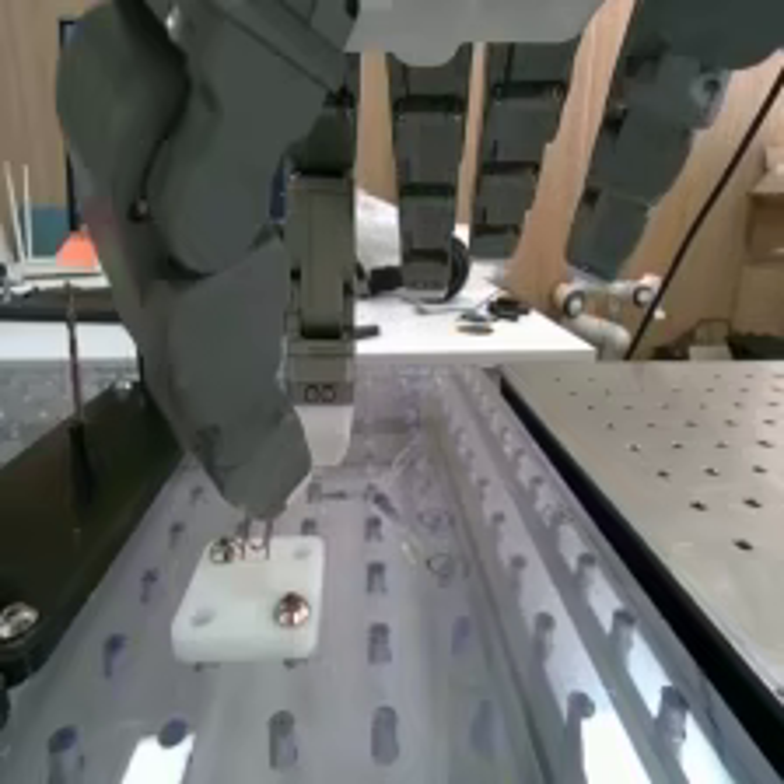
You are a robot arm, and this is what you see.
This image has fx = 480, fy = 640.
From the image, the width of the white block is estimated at 1.5 inches.
